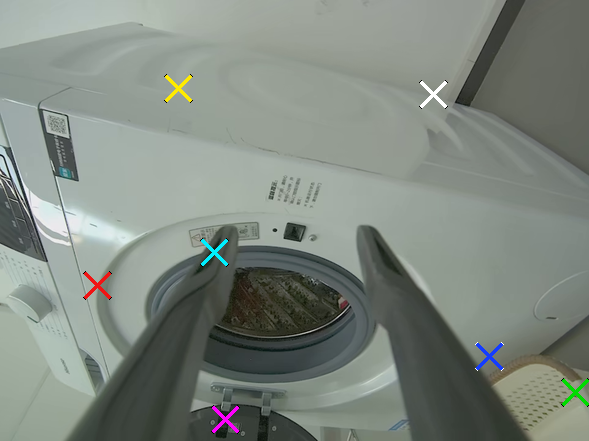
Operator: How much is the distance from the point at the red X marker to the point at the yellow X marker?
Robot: 26.6 cm
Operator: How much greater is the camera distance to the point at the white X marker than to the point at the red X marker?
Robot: 43.4 cm
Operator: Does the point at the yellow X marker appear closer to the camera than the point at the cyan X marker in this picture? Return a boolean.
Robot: false
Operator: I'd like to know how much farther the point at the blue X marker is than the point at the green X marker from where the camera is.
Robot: 16.3 cm
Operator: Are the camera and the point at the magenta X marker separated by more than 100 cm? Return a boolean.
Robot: false
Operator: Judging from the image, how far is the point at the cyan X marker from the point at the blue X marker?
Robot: 56.0 cm
